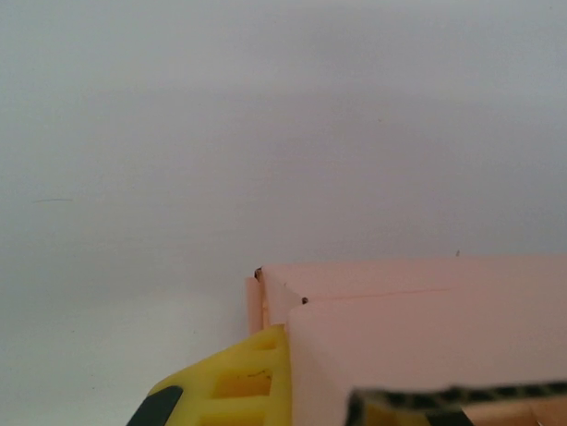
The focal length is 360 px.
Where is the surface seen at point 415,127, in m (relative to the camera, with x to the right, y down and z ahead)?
(0.092, -0.060, 0.251)

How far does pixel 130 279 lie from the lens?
19.0 centimetres

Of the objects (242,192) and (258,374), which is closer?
(258,374)

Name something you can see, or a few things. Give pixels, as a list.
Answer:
- salmon-pink paper box [435, 332]

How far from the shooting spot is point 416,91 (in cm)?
26.2

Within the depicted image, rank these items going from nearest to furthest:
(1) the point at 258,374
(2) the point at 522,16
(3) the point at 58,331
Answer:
(1) the point at 258,374, (3) the point at 58,331, (2) the point at 522,16

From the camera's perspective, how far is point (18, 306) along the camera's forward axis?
177mm

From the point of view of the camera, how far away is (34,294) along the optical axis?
0.180 metres

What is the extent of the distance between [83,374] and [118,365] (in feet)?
0.053

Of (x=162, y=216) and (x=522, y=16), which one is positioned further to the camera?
(x=522, y=16)

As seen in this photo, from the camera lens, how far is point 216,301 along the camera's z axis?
194 mm

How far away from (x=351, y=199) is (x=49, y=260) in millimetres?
172

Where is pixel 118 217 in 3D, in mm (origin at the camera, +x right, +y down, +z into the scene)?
(-91, 3, 199)

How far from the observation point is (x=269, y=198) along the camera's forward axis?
0.217m

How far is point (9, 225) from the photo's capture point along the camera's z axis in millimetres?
189

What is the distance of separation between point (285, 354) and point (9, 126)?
8.63 inches

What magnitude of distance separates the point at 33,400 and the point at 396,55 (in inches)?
11.98

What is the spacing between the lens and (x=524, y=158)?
10.17 inches
